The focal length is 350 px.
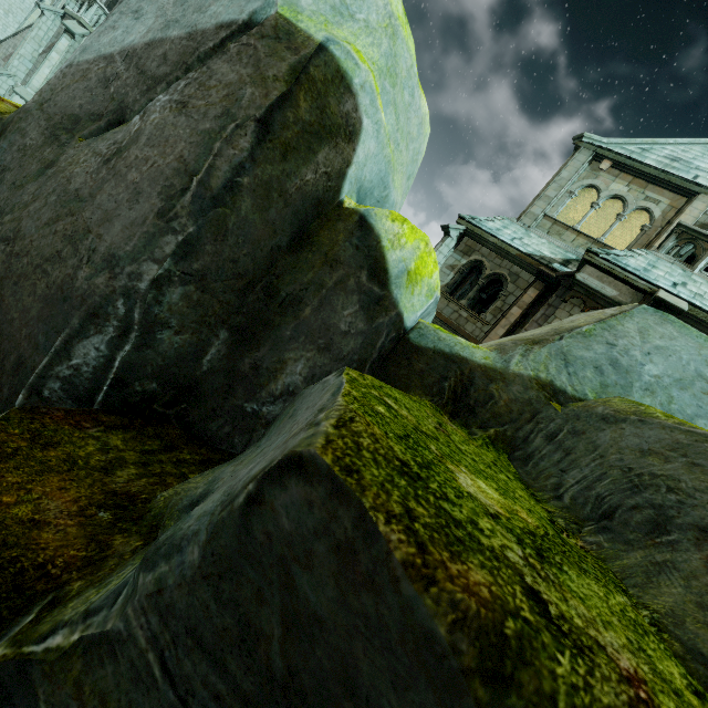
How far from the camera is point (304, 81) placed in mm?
1913

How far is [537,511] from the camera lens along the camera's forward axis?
1284 mm

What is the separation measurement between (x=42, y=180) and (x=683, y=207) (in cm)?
1760

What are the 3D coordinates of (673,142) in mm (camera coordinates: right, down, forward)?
(13432, -8916, 14898)

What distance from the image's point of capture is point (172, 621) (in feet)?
2.40

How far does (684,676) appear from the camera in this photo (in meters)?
0.71

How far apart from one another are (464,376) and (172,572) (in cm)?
195

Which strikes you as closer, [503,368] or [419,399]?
[419,399]

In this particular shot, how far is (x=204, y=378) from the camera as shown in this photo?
2.08 m

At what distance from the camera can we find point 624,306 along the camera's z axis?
2580 millimetres

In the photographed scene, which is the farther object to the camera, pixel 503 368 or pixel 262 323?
pixel 503 368

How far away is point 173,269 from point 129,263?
0.19 m

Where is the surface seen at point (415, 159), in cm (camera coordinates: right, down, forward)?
(60, -190, 347)

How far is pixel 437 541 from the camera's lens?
56 centimetres

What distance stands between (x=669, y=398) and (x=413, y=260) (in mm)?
1796

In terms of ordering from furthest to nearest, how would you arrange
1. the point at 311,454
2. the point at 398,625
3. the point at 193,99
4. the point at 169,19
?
the point at 169,19 → the point at 193,99 → the point at 311,454 → the point at 398,625

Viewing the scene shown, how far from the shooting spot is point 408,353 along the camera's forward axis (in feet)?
7.98

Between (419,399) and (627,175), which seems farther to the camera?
(627,175)

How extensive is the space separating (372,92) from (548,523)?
258cm

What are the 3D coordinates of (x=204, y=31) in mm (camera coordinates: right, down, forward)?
(-901, -1939, 2129)

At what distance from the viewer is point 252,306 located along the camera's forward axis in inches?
84.4

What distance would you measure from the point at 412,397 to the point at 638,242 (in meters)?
15.3

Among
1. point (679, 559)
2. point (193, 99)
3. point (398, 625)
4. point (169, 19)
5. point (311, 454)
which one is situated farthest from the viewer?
point (169, 19)
